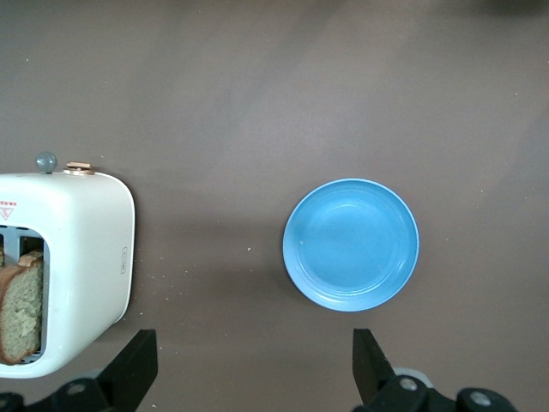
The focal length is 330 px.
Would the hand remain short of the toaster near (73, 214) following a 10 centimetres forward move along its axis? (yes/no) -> yes
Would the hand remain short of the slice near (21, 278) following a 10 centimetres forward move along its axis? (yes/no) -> yes
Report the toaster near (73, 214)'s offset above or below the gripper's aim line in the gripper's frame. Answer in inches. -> The gripper should go 1.6 inches up.
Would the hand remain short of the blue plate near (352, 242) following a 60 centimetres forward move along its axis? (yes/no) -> no
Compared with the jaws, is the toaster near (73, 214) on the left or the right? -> Confirmed: left.
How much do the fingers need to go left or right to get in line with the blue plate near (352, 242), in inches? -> From here, 4.8 inches right.
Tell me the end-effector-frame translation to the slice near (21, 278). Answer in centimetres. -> Shift 24.5 centimetres left, 2.1 centimetres down and 16.3 centimetres forward.
